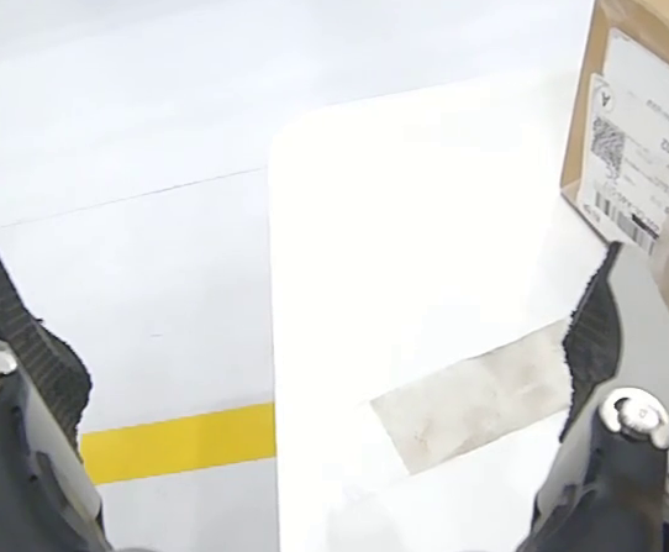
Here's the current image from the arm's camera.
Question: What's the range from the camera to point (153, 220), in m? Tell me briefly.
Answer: Roughly 1.33 meters.

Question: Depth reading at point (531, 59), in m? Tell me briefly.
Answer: Roughly 1.45 meters.

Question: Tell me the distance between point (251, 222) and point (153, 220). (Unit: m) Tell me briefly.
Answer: About 0.24 meters, straight-line.

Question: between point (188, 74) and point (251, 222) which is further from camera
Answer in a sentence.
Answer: Point (188, 74) is farther.

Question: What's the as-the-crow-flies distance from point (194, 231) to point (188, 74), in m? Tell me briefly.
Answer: Approximately 0.61 meters.

